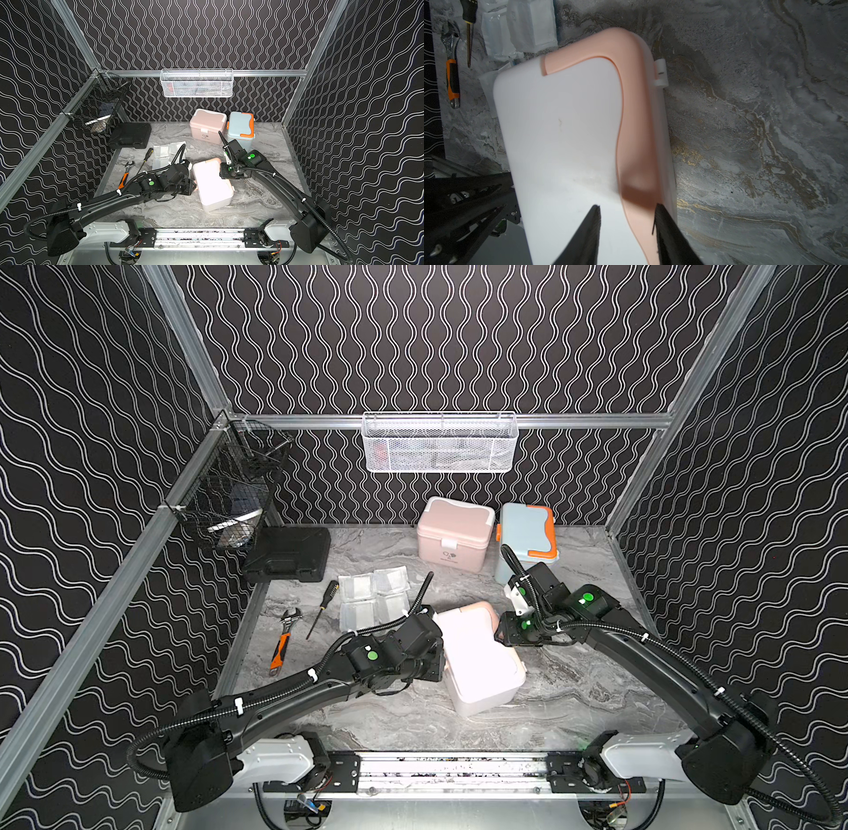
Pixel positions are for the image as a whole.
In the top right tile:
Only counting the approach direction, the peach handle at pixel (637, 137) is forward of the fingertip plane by 3 centimetres.
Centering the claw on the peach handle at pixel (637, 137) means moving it 0 centimetres right and 4 centimetres up.
